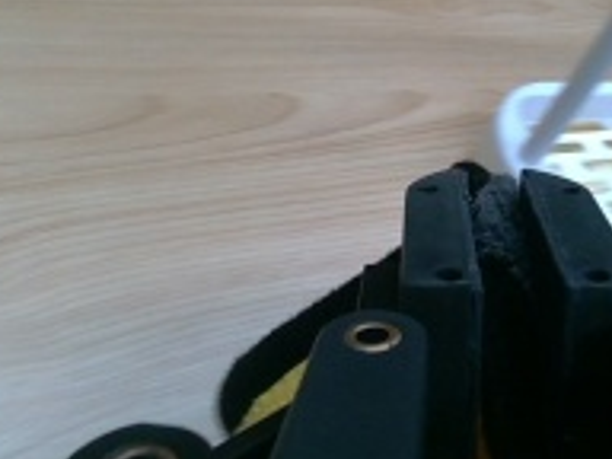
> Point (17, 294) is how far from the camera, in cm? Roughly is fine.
The depth is 17 cm.
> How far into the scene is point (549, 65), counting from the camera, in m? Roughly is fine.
Approximately 0.28 m.
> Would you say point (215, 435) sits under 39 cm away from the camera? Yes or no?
Yes.
